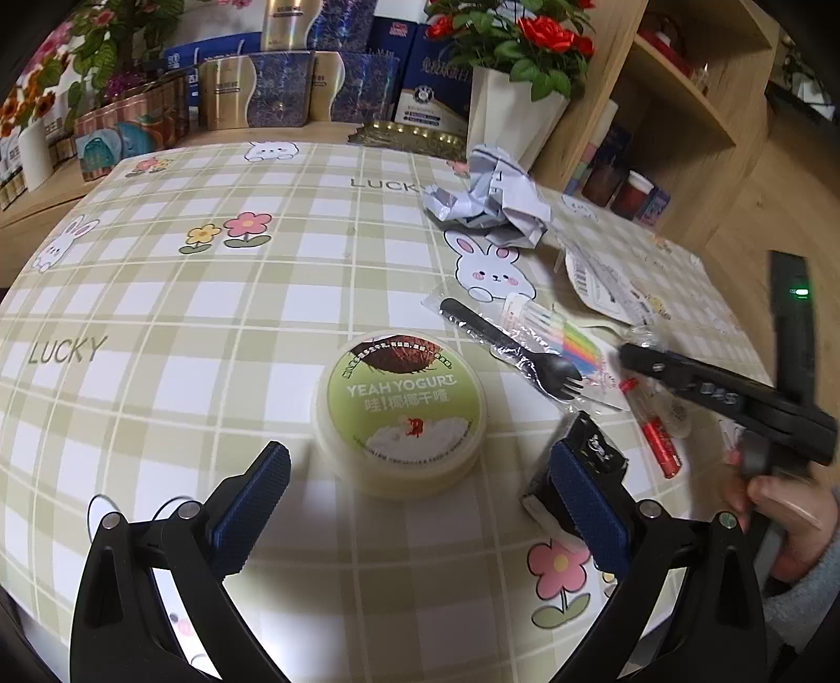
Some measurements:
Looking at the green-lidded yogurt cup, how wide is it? 8.1 cm.
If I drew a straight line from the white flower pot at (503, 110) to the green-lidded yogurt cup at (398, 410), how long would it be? 50.4 cm.
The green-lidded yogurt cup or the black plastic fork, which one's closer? The green-lidded yogurt cup.
